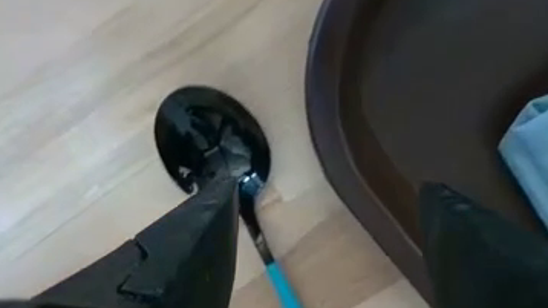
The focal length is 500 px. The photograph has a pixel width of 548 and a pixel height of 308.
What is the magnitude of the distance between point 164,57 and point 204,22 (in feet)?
0.056

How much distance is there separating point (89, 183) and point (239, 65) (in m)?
0.065

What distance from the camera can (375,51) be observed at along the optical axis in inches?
6.31

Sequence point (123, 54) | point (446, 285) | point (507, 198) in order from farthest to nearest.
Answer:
point (507, 198) > point (123, 54) > point (446, 285)

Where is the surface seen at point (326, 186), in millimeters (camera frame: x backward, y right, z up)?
(-179, 19, -11)

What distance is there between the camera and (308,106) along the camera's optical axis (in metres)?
0.155

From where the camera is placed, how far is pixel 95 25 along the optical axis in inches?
5.95

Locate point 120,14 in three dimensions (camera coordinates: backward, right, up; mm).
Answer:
(-151, -47, 43)

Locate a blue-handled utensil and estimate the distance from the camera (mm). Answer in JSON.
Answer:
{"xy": [274, 284], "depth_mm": 192}

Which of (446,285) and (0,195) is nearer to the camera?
(446,285)

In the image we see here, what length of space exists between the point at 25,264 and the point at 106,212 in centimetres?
3.6

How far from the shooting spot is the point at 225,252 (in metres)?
0.090

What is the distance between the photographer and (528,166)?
0.174 m

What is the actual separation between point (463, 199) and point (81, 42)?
120 millimetres

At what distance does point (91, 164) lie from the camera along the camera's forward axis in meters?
0.168

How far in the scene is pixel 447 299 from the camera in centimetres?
9.1

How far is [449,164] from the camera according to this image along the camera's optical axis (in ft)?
0.586

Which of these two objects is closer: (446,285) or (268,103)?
(446,285)
